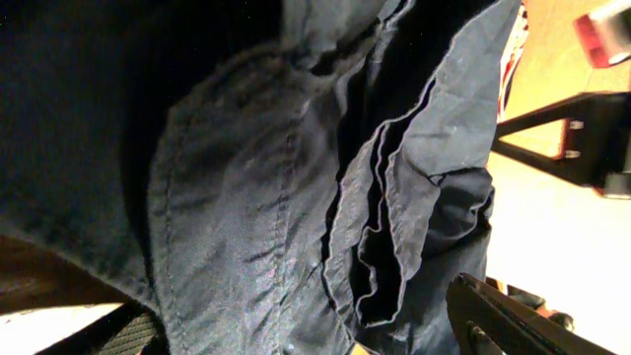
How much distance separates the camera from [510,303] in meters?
0.074

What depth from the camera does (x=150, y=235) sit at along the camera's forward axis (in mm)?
74

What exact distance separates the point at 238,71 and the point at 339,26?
0.047 m

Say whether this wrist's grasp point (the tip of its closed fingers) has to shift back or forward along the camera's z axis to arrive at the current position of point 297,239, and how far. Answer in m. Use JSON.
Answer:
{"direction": "forward", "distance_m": 0.032}

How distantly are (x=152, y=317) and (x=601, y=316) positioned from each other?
42.48 inches

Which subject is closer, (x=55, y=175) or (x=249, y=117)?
(x=55, y=175)

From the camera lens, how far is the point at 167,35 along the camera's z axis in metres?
0.070

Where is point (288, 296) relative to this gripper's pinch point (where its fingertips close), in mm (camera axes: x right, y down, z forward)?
(-12, 16, 38)

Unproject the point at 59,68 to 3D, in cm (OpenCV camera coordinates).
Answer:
(-4.6, -1.9, 5.6)

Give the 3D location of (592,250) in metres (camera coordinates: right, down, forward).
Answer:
(0.677, 0.180, 0.784)

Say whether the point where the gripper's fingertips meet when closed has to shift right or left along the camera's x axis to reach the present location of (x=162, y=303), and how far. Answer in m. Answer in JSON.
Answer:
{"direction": "left", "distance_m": 0.039}

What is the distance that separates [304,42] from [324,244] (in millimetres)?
88

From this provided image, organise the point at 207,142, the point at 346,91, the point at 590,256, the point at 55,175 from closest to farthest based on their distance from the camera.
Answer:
1. the point at 55,175
2. the point at 207,142
3. the point at 346,91
4. the point at 590,256

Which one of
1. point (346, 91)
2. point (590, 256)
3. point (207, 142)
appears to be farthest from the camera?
point (590, 256)

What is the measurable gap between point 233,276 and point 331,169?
0.194 ft

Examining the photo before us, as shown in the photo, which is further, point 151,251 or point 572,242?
point 572,242

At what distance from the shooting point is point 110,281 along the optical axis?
0.070 m

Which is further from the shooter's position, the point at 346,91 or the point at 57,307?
the point at 346,91

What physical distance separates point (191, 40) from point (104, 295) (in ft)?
0.207

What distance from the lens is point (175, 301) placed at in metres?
0.088

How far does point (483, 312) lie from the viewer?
7.6 cm

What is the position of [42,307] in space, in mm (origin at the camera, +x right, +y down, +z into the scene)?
(-57, 27, 66)

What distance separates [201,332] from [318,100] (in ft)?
0.277

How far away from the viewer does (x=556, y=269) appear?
32.80 inches

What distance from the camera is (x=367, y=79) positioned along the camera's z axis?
14.0cm

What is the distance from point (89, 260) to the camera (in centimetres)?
6.6

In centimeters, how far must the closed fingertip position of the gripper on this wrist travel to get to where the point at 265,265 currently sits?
2.5
